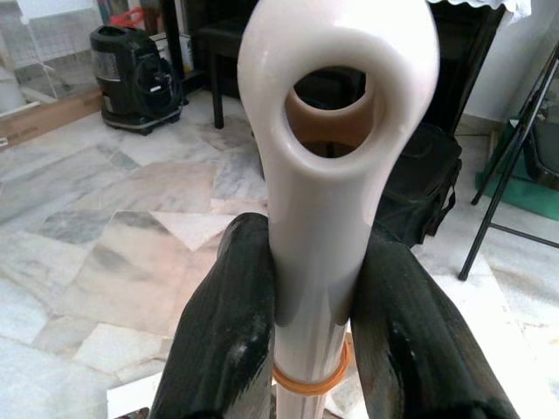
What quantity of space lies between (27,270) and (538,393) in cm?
133.5

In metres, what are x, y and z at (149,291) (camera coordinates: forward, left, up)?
(0.942, 0.367, -0.220)

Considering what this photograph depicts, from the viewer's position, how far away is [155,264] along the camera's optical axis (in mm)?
1013

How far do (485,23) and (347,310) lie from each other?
1.245 metres

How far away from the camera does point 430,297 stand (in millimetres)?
64

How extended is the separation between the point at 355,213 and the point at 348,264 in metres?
0.014

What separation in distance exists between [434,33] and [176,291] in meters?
0.977

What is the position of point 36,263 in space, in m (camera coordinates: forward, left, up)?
(0.987, 0.709, -0.153)

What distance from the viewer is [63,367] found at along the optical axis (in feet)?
2.575

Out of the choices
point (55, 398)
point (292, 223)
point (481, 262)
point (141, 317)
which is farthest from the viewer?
point (481, 262)

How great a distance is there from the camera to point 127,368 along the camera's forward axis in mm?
791

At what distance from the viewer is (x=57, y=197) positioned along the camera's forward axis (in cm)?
119.7

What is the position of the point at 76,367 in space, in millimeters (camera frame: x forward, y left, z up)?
(786, 474, -358)

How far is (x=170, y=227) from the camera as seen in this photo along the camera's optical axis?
112.7 centimetres

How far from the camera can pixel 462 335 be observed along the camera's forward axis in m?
0.060

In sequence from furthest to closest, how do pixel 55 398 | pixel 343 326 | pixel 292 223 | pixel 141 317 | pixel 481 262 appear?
pixel 481 262, pixel 141 317, pixel 55 398, pixel 343 326, pixel 292 223

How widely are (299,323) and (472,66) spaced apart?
1352 millimetres

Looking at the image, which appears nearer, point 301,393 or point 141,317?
point 301,393

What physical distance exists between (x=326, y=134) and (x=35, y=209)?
4.479 feet

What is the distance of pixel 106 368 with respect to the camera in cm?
78.9

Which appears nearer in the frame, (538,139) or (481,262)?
(538,139)

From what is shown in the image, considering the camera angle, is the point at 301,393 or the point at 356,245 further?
the point at 301,393

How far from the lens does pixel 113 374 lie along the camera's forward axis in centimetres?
78.1
